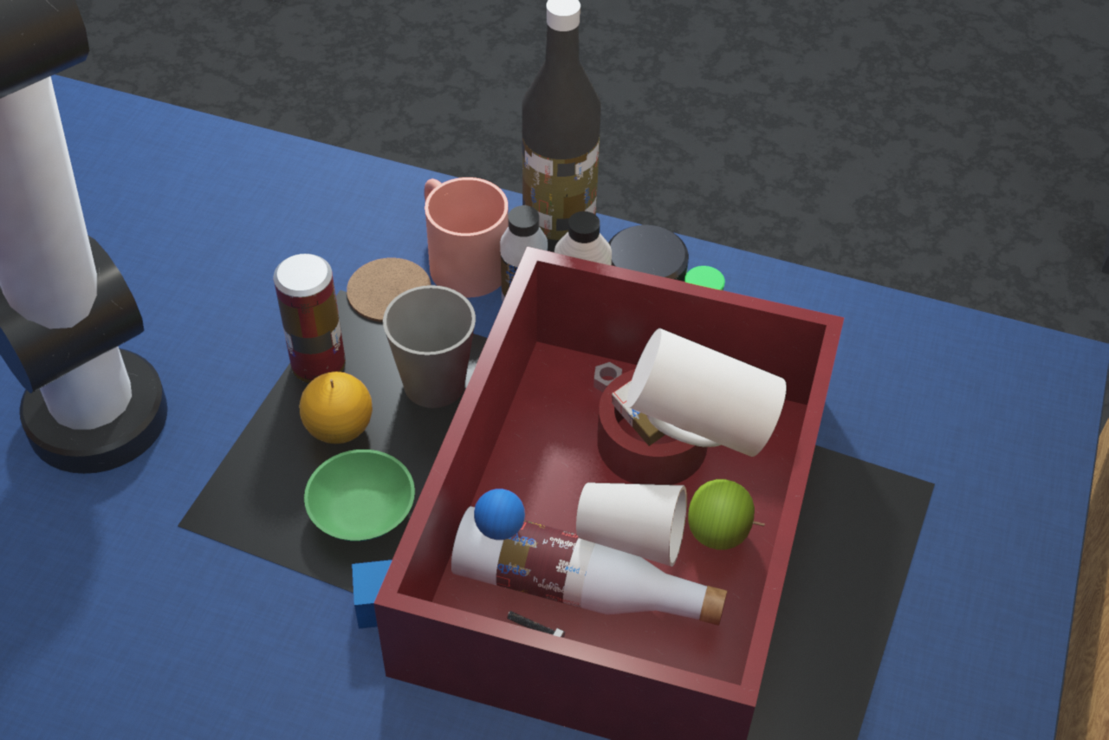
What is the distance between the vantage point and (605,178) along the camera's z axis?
111.18 inches

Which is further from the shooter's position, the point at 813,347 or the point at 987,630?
the point at 813,347

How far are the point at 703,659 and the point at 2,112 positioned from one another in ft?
2.282

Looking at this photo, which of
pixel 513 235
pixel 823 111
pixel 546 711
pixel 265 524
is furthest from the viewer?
pixel 823 111

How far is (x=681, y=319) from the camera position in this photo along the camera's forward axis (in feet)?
4.489

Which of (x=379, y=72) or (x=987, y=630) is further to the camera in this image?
(x=379, y=72)

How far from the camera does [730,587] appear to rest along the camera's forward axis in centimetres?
127.9

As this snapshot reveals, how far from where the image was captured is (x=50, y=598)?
1268 millimetres

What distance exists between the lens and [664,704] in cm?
111.8

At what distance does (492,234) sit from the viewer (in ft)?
4.720

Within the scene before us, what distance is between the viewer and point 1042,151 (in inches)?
113.72

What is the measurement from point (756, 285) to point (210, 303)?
558 mm

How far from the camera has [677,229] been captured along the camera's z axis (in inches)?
107.87

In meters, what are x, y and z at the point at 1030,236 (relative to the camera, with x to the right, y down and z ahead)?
(0.890, -0.249, 2.738)

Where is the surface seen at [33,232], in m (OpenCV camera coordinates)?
(-0.395, -0.104, 1.112)

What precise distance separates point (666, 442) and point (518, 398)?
149 mm

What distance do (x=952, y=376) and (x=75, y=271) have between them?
0.822m
